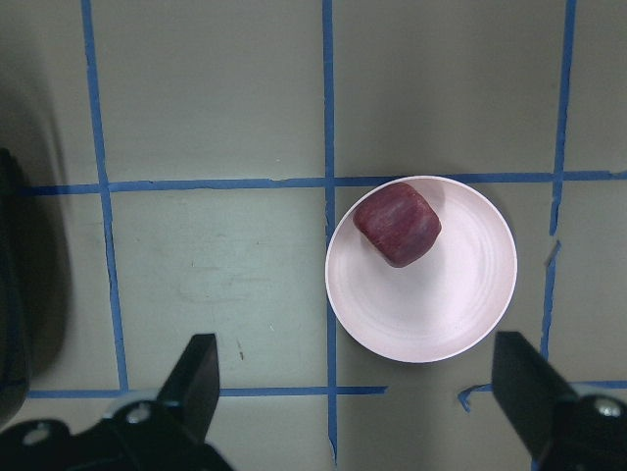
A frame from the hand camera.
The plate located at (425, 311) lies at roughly 501 millimeters from the camera.
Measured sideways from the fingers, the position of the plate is 95 millimeters right.
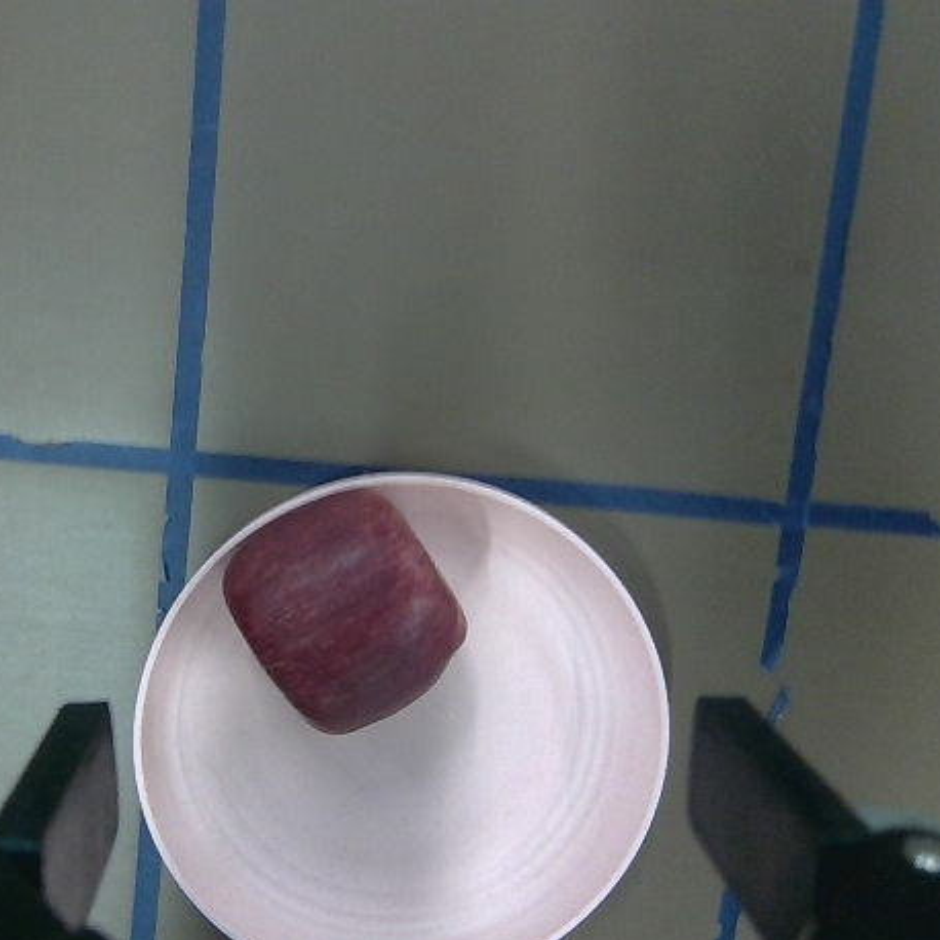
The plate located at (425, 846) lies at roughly 383 millimeters from the camera.
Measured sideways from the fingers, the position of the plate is 22 millimeters right.
